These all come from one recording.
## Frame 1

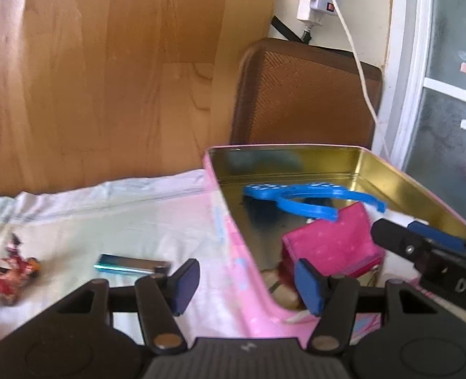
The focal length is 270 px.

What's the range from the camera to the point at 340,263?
9.1 inches

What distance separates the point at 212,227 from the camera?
13.4 inches

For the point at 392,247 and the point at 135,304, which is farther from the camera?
the point at 392,247

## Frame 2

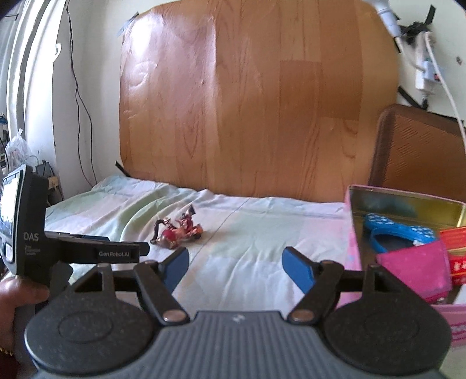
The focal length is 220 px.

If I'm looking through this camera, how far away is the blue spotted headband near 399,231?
11.6 inches

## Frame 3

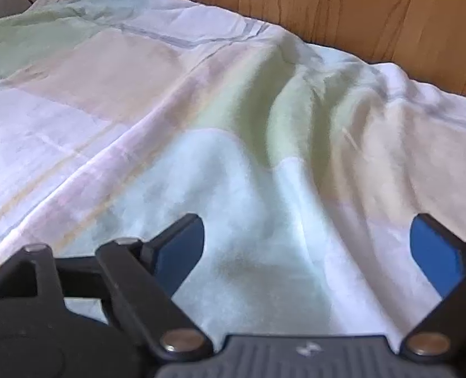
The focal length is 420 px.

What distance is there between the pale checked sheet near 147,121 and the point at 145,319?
7.0 inches

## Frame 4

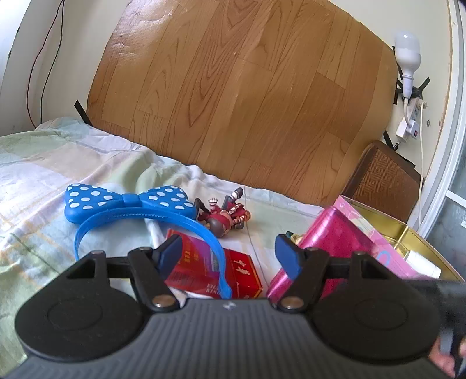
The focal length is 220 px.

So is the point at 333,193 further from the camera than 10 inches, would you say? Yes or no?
yes

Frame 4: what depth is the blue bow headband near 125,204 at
8.3 inches

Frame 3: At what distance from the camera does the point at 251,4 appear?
16.5 inches

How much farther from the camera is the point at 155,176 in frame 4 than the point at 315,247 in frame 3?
6.0 inches

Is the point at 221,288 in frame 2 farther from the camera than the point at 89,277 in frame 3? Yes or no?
yes

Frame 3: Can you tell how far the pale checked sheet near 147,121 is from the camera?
9.2 inches

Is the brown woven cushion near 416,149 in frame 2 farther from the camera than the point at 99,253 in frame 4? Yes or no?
yes

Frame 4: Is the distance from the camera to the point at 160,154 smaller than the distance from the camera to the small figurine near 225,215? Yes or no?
no

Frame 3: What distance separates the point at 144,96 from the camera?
11.2 inches

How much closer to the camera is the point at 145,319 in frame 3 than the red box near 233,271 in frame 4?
4.2 inches

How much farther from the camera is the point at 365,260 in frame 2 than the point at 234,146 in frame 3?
1.9 inches

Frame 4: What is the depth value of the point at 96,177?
10.3 inches

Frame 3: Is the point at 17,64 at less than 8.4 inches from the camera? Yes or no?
no

